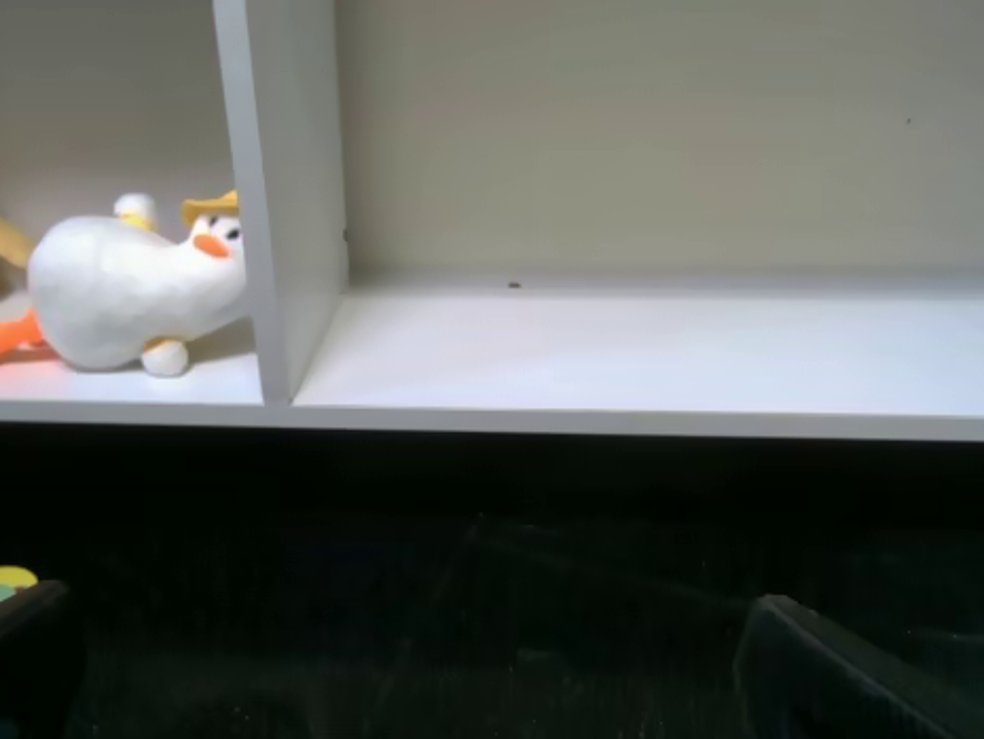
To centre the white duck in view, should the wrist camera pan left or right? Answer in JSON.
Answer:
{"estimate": "left"}
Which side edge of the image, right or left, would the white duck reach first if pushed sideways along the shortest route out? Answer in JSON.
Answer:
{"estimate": "left"}
